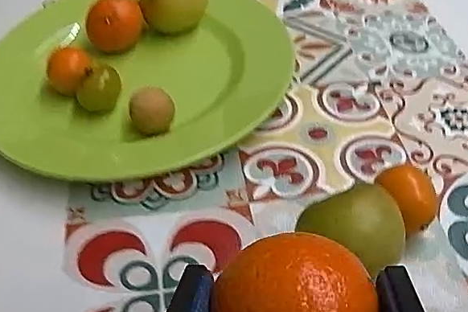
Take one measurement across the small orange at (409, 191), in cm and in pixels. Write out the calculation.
True span ≈ 3.4 cm
Edges: (395, 166), (429, 225)
Span in the image = √((429 − 395)² + (225 − 166)²) = 68 px
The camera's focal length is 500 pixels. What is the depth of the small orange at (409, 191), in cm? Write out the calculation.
Distance = focal length × true span ÷ span in the image = 500 × 3.4 ÷ 68 = 25.0 cm
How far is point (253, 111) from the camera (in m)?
0.280
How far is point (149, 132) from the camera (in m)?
0.272
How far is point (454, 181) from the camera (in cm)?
28.0
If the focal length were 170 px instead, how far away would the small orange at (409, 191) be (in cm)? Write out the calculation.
Distance = focal length × true span ÷ span in the image = 170 × 3.4 ÷ 68 = 8.5 cm
